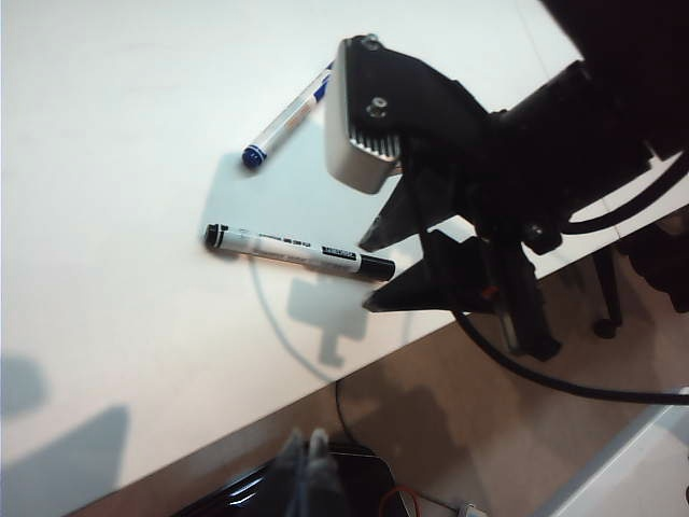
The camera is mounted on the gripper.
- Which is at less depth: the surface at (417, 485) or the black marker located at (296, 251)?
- the black marker located at (296, 251)
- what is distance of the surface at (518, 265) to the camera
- 8.3 inches
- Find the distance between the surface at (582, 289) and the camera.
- 69.3 inches
